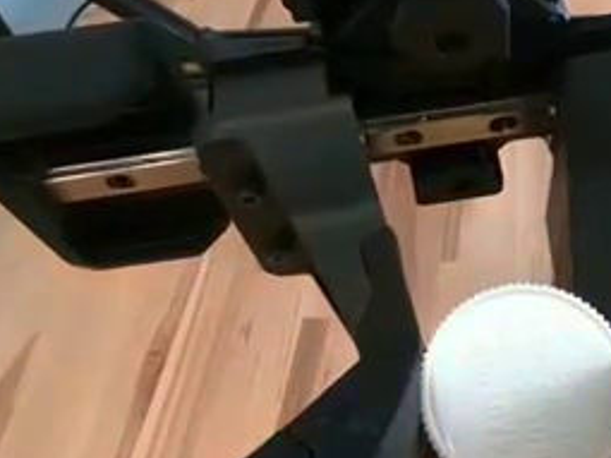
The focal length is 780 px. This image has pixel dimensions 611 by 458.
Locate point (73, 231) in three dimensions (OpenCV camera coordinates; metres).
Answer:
(-0.049, 0.001, 0.180)

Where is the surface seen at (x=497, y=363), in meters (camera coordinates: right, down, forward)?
(0.023, 0.016, 0.091)

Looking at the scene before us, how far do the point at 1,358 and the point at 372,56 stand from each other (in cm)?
49.8

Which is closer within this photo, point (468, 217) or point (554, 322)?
point (554, 322)

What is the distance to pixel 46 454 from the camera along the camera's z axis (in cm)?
52.1

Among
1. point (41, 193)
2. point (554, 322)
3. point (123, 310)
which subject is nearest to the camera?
point (554, 322)

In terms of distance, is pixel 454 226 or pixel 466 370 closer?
pixel 466 370

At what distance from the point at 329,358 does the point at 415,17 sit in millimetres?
388

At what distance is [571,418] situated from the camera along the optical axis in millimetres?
87

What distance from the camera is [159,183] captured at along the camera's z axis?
0.556 feet

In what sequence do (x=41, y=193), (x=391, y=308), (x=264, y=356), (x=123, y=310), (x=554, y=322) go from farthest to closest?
(x=123, y=310)
(x=264, y=356)
(x=41, y=193)
(x=391, y=308)
(x=554, y=322)

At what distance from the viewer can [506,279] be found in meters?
0.508

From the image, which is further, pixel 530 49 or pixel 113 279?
pixel 113 279

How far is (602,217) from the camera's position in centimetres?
13.4

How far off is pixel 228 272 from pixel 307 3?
439 millimetres

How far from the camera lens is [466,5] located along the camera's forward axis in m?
0.136

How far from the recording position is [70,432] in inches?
20.71

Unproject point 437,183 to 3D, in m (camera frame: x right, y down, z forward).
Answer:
(0.030, -0.010, 0.174)

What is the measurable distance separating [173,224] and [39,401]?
405mm

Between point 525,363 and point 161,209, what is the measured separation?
11.1 cm

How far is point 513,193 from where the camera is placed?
1.810ft

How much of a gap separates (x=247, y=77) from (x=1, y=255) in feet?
1.777

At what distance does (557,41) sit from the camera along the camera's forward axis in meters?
0.141
